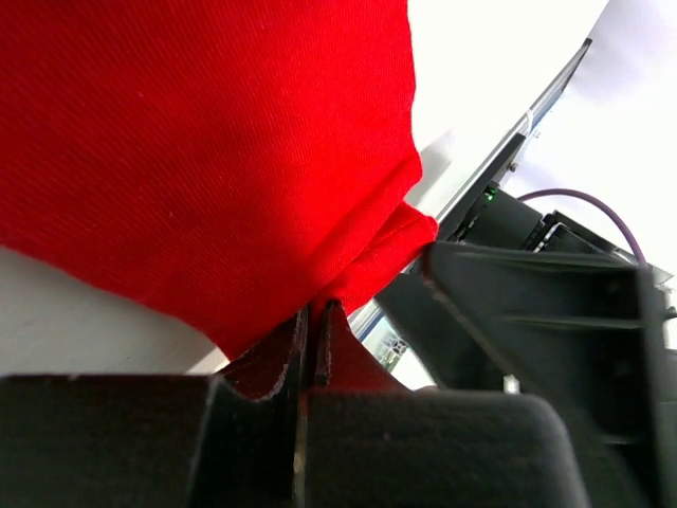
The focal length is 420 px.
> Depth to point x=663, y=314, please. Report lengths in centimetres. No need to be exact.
15 cm
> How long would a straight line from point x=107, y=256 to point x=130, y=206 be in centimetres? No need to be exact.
1 cm
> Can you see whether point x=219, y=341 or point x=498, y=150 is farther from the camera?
point x=498, y=150
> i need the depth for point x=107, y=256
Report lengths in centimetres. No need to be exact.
7 cm
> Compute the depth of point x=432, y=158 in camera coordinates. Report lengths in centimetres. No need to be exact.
21 cm
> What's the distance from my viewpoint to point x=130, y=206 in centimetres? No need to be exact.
7 cm
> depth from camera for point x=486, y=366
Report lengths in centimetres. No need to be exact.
20 cm
